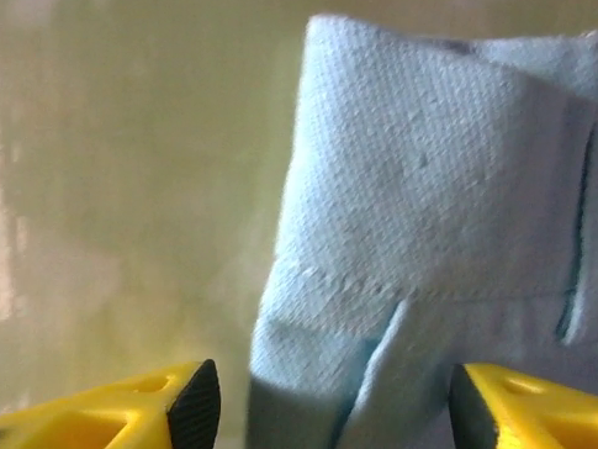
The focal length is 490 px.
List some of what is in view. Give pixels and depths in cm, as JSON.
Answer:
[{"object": "trousers", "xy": [428, 220], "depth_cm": 8.0}]

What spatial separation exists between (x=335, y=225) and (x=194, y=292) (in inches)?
1.38

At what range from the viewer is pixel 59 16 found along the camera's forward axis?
0.083m

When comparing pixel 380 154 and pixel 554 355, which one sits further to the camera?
pixel 554 355

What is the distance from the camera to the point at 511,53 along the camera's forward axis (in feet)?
0.303

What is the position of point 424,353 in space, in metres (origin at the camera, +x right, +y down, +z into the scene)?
(0.023, 0.023, 0.088)

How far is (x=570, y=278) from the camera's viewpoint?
96mm

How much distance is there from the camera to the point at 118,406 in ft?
0.242

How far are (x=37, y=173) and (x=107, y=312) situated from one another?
0.029 m

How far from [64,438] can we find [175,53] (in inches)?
2.53

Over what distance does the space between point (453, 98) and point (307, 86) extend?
0.024 m

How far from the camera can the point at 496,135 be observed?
0.078 m

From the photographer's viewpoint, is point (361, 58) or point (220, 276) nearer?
point (361, 58)

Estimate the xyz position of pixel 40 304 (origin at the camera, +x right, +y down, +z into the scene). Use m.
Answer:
(-0.047, 0.015, 0.092)

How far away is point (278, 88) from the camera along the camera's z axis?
0.093m

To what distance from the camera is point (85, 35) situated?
8.4cm

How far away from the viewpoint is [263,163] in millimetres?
96
